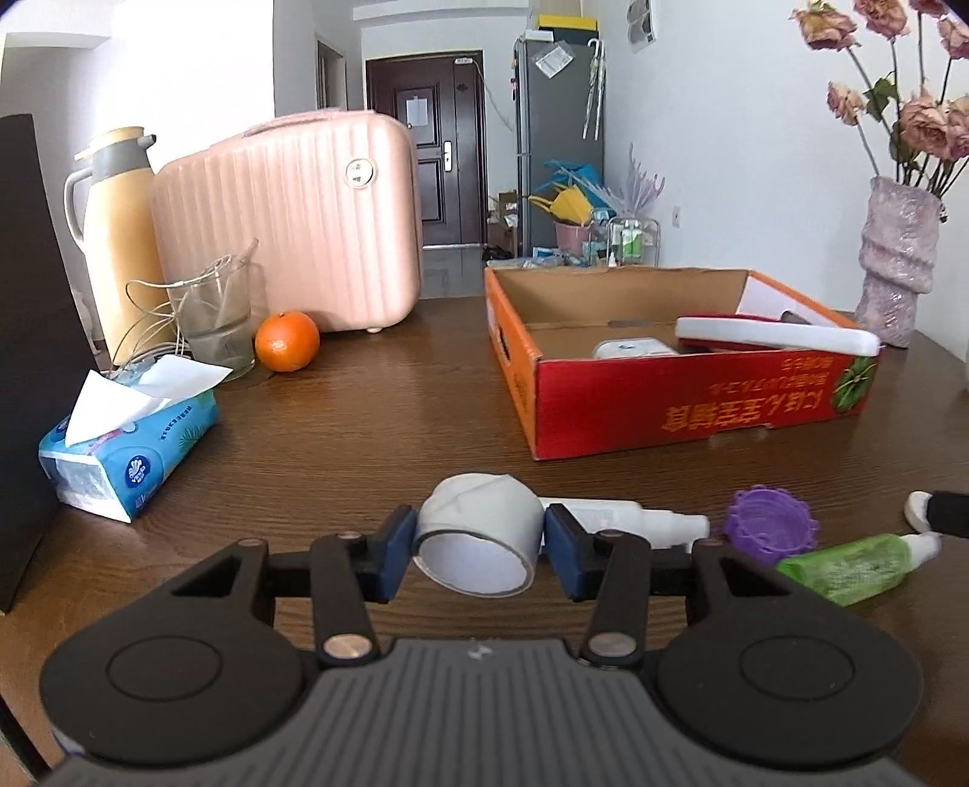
Question: If the grey tape roll were moved to exactly where the tissue pack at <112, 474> is, would it look smaller in the photo?
Answer: Yes.

Question: To touch the grey tape roll and then the tissue pack, should the gripper travel to the left or right?
Answer: Left.

Question: Sharing only one half of the picture, left or right, which half would mostly show the tissue pack?
Answer: Left.

Question: For someone facing the lens head-on, which arm, right or left, could reach the pink suitcase at <324, 187> without crossing their body?
Answer: Right.

